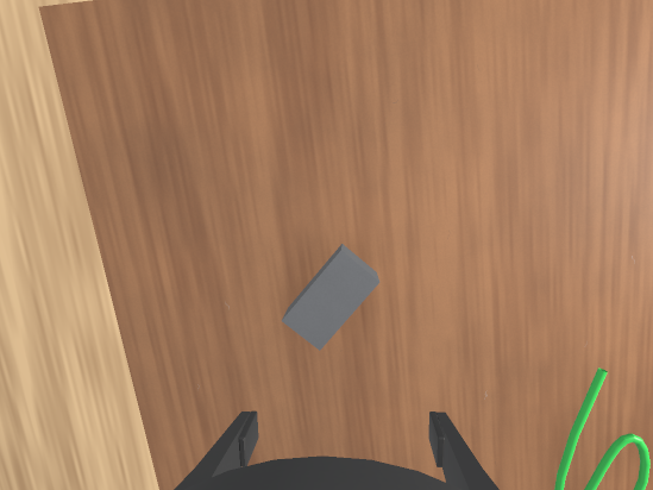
From where the picture was taken, the block at pixel x=331, y=297 is about 7 inches away.
Judging by eye, the spot at pixel x=431, y=80 is 7 inches from the camera.
Between the spot at pixel x=66, y=410 and the spot at pixel x=209, y=14, the more distant from the lens is the spot at pixel x=66, y=410.
Measured from the camera, the spot at pixel x=553, y=7 is 7 inches away.
